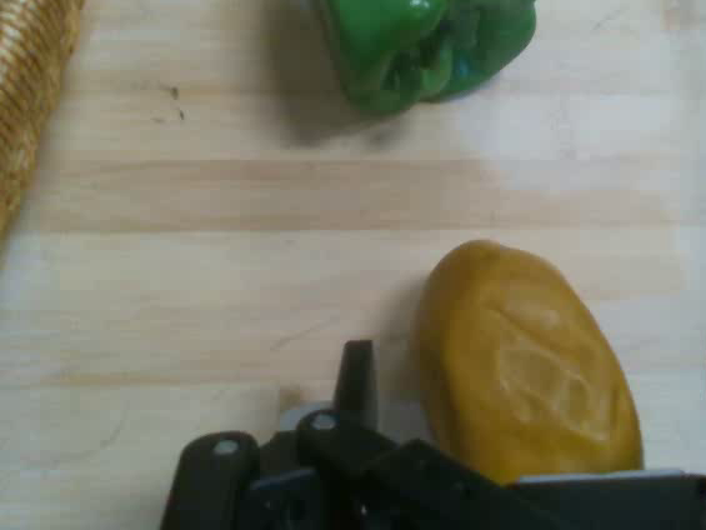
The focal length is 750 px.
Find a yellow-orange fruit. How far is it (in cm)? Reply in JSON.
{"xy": [529, 364], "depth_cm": 18.3}
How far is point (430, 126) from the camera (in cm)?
26.1
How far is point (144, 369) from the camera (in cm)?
23.4
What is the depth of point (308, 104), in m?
0.260
